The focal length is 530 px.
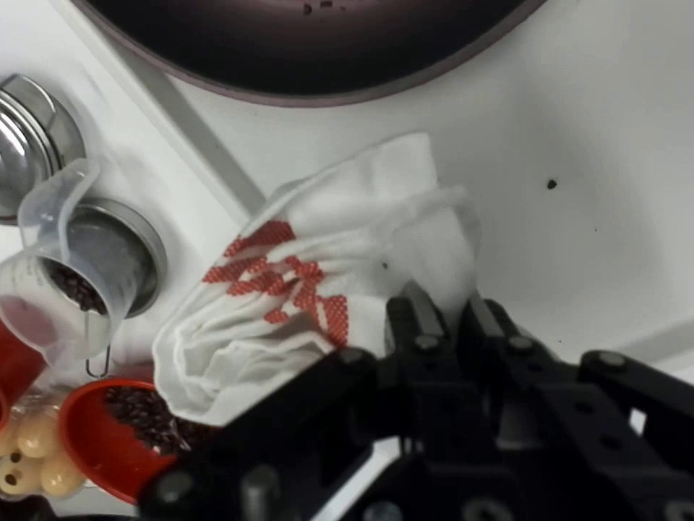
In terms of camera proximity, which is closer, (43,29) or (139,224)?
(43,29)

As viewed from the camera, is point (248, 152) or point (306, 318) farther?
point (248, 152)

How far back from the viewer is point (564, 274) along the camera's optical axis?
14.32 inches

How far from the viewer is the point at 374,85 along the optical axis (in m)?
0.27

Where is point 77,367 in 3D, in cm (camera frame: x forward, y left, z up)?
(47.0, 24.0, -9.5)

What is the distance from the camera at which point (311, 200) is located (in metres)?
0.16

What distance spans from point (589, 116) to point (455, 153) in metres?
0.08

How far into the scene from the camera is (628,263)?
1.161ft

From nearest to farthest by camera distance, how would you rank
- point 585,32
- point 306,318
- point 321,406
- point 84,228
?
point 321,406, point 306,318, point 585,32, point 84,228

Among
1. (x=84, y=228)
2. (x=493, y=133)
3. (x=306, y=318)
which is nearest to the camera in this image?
(x=306, y=318)

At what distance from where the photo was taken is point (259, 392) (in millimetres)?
159

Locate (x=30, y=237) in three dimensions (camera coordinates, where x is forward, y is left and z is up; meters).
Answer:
(0.327, 0.196, 0.014)

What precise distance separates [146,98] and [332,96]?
12.9 centimetres

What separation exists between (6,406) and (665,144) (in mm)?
482

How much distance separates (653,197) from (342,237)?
0.26 meters

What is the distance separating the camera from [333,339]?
0.527 ft

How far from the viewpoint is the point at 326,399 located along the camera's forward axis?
0.350 feet

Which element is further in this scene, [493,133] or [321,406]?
[493,133]

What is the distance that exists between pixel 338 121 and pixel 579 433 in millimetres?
275

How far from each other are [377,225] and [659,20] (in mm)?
232

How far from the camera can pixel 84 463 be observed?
0.46 m

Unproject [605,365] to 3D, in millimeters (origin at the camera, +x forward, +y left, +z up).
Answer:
(120, -58, -24)

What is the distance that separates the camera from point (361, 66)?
0.935ft
